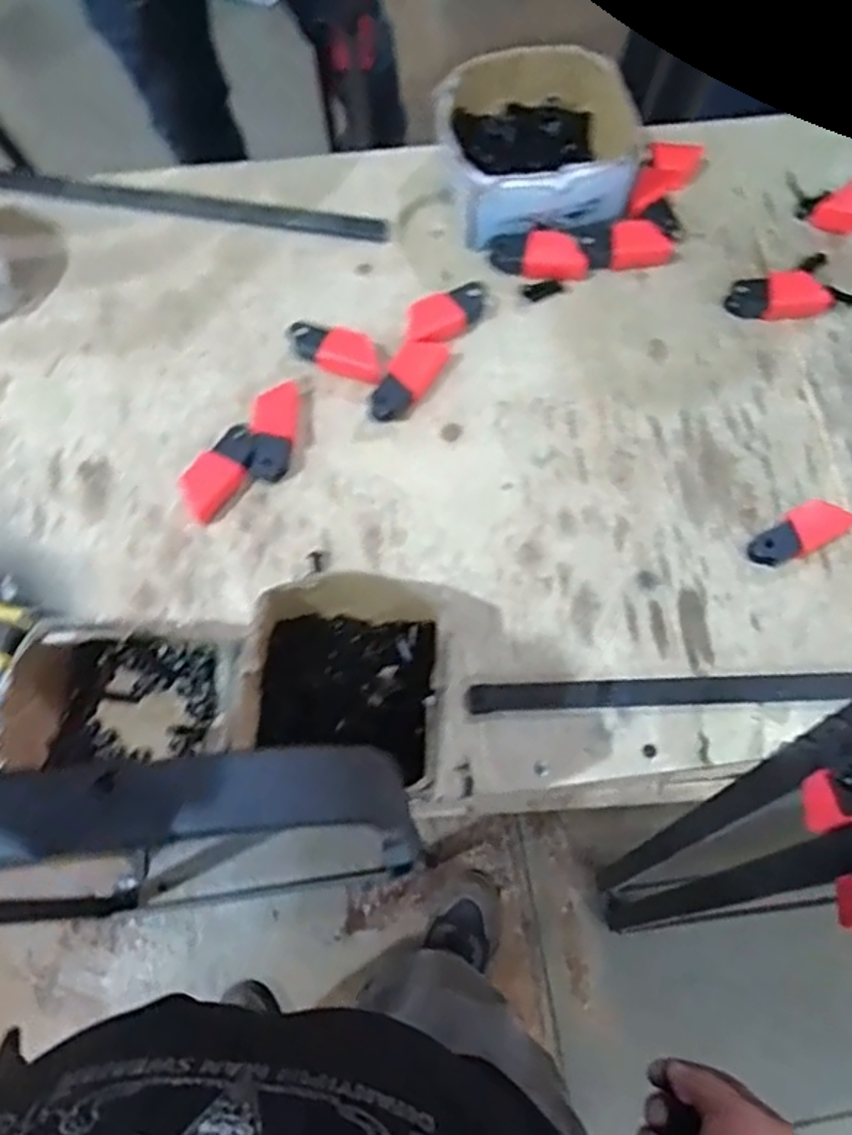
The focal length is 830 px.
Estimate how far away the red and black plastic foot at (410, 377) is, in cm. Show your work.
Opposite edges: (435, 342), (377, 421)
Actual span ≈ 8.5 cm
Span in pixels = √((435 − 377)² + (421 − 342)²) = 98 px
Depth = focal length × actual span ÷ span in pixels = 830 × 8.5 ÷ 98 = 72.0 cm
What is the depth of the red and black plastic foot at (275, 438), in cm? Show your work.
Opposite edges: (279, 383), (267, 483)
Actual span ≈ 8.4 cm
Span in pixels = √((279 − 267)² + (483 − 383)²) = 101 px
Depth = focal length × actual span ÷ span in pixels = 830 × 8.4 ÷ 101 = 69.0 cm
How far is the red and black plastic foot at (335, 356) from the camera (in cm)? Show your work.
Opposite edges: (287, 338), (382, 363)
Actual span ≈ 8.6 cm
Span in pixels = √((382 − 287)² + (363 − 338)²) = 98 px
Depth = focal length × actual span ÷ span in pixels = 830 × 8.6 ÷ 98 = 72.8 cm
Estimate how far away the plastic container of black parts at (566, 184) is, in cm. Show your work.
Opposite edges: (443, 160), (639, 115)
Actual span ≈ 18.7 cm
Span in pixels = √((639 − 443)² + (160 − 115)²) = 201 px
Depth = focal length × actual span ÷ span in pixels = 830 × 18.7 ÷ 201 = 77.2 cm
